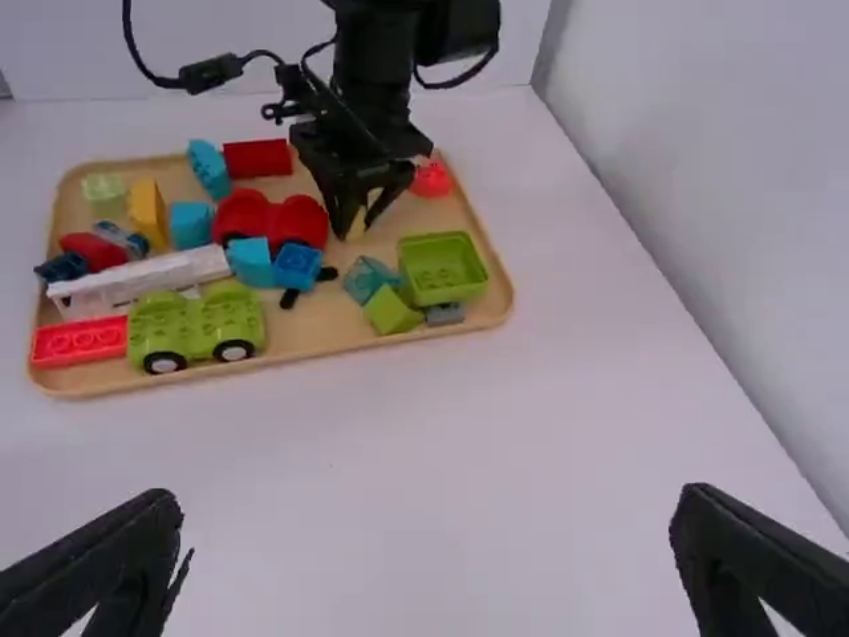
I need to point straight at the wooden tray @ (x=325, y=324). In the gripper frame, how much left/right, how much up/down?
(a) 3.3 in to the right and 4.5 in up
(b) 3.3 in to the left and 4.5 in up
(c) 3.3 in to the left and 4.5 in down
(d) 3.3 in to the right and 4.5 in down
c

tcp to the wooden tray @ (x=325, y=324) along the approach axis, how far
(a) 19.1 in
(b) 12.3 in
b

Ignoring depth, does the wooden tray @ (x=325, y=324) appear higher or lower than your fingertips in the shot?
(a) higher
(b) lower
a

